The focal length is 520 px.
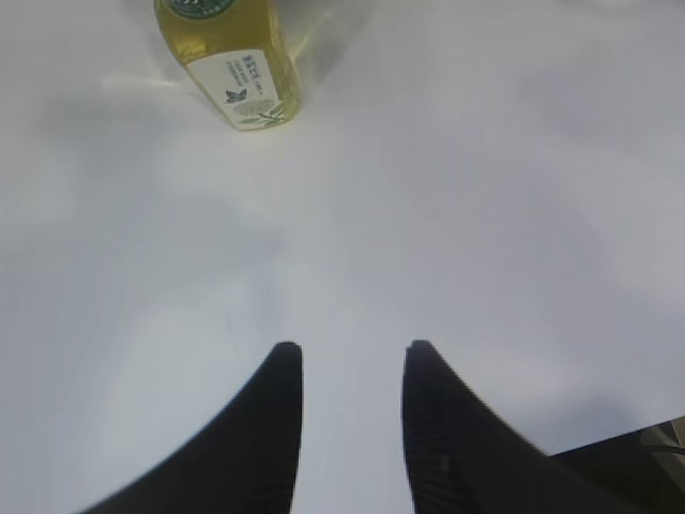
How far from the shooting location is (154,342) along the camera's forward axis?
39.7 cm

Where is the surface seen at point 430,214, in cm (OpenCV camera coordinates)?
(6.6, -1.9, 39.8)

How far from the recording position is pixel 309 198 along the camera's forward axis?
404mm

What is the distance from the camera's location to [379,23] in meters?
0.42

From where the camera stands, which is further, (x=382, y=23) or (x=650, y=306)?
(x=382, y=23)

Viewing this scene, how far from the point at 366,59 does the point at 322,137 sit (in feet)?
0.23

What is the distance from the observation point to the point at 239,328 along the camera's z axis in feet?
1.29

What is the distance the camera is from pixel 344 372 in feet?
1.27

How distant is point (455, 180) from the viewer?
401 millimetres

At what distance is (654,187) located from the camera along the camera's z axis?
39.4 cm

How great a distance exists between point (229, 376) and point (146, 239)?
12.3 cm

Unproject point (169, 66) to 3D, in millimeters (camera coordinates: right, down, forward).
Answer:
(-139, -138, 423)

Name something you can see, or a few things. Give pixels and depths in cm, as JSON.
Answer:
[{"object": "tabletop", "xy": [481, 214], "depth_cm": 39.7}]

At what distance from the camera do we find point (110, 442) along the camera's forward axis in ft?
1.28

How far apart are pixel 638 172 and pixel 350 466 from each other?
0.30m

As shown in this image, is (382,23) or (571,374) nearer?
(571,374)

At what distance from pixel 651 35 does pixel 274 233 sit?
0.33 m
